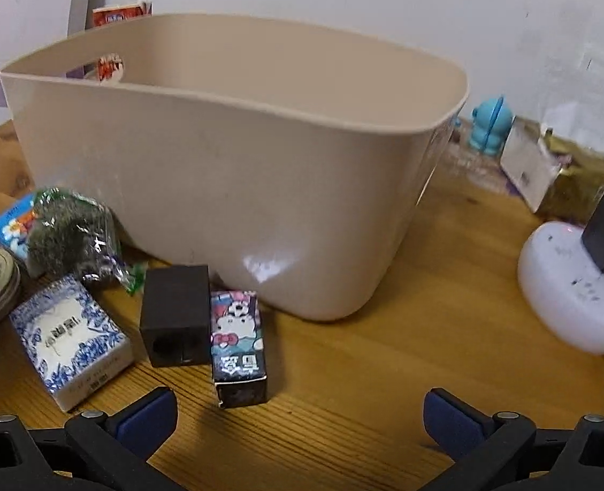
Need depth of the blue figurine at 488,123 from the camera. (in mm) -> Looks like 405 millimetres.
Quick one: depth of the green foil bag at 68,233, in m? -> 0.20 metres from the camera.
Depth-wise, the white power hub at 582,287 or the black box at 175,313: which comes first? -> The black box is closer.
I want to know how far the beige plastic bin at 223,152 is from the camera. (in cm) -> 15 centimetres or so.
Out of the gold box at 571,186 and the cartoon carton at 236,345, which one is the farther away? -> The farther one is the gold box.
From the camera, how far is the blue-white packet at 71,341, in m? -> Estimated at 0.16 metres.
